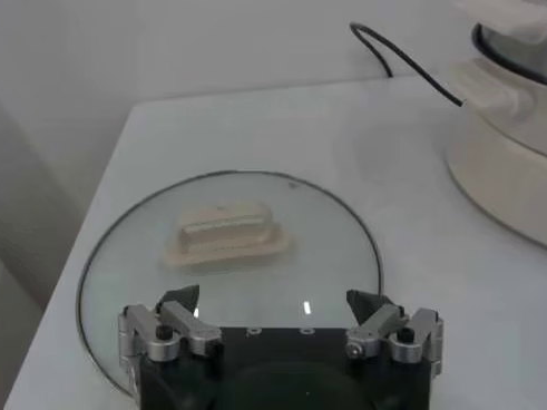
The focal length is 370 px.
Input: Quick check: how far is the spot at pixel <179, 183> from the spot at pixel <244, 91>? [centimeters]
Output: 26.8 centimeters
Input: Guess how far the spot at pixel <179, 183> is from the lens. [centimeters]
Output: 43.6 centimeters
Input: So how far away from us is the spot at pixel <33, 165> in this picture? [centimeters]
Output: 66.6 centimeters
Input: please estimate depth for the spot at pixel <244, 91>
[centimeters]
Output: 63.4 centimeters
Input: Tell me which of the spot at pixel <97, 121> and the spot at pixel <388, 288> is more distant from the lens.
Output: the spot at pixel <97, 121>
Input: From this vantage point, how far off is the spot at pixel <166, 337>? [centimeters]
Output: 15.0 centimeters
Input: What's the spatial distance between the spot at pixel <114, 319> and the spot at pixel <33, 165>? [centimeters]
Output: 51.5 centimeters
